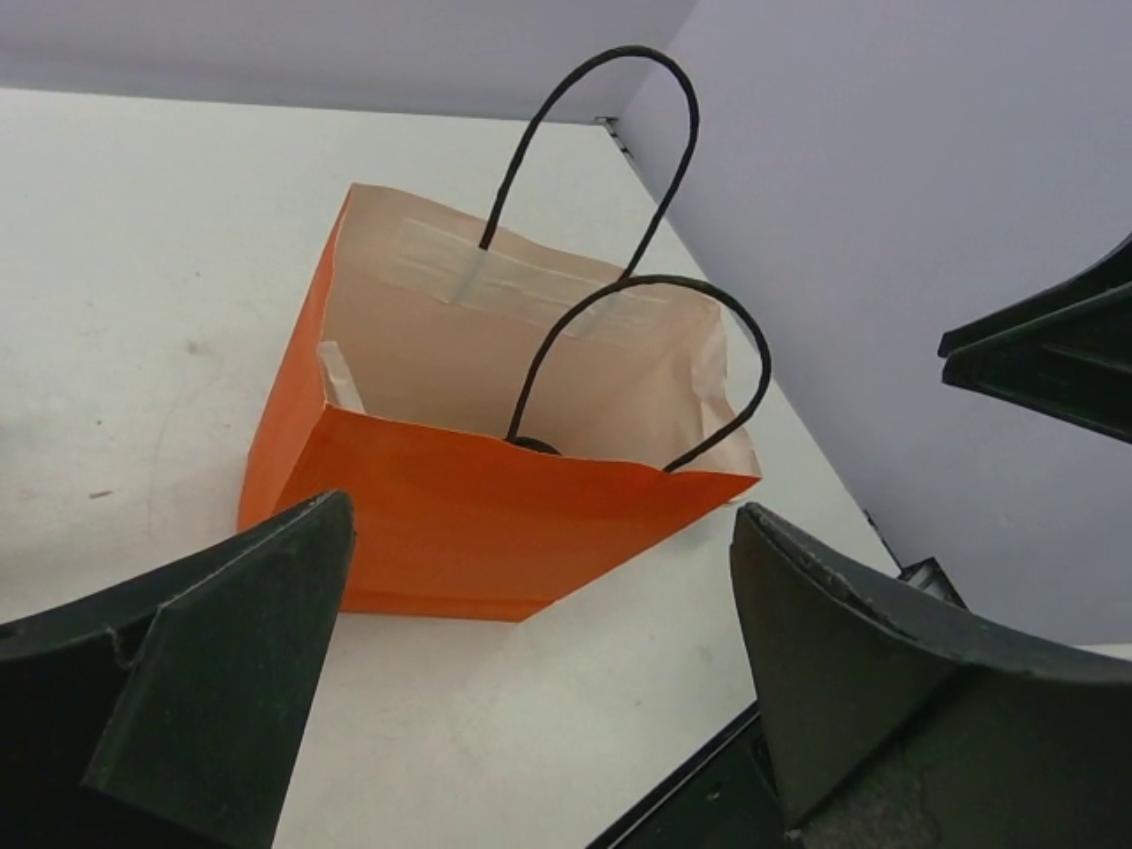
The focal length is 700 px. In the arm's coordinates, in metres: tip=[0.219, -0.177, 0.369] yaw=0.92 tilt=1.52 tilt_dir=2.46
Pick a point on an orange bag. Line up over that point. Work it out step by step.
Orange bag: pixel (421, 326)
Going straight down, the gripper lands at: (255, 766)
Offset right in the image: about 0.007 m
Offset up in the image: about 0.196 m
Image right, in the arm's axes = (cos(yaw), sin(yaw)) = (cos(0.92), sin(0.92)) = (0.606, 0.796)
Image up, in the arm's axes = (-sin(yaw), cos(yaw)) = (-0.796, 0.606)
Move = offset right * image right + offset up * image up = 0.007 * (0.606, 0.796) + 0.196 * (-0.796, 0.606) = (-0.152, 0.124) m
New position = tip + move = (0.219, -0.177) + (-0.152, 0.124) = (0.067, -0.053) m
Length of the move = sqrt((-0.152)^2 + 0.124^2) = 0.196 m
Lined up to begin with (within 0.02 m)? 0.196 >= 0.02, so no
